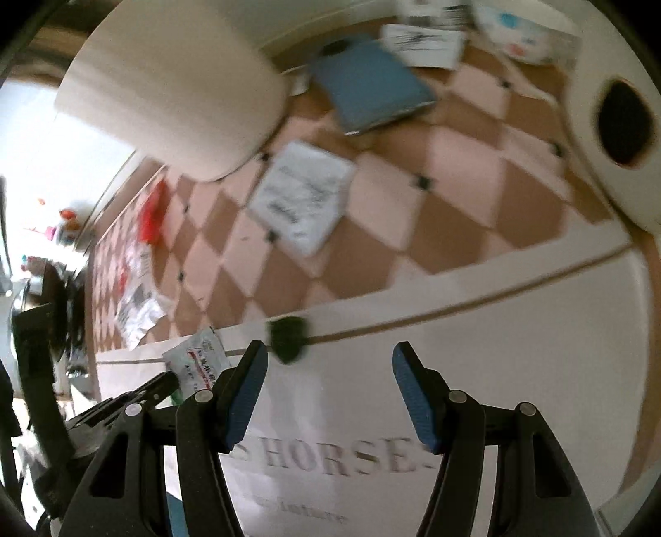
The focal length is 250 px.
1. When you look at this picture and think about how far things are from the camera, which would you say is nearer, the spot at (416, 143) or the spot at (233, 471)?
The spot at (416, 143).
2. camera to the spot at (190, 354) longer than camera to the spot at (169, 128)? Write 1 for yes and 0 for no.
1
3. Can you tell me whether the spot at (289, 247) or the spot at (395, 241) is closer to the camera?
The spot at (395, 241).
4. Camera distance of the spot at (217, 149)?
Approximately 183 mm.
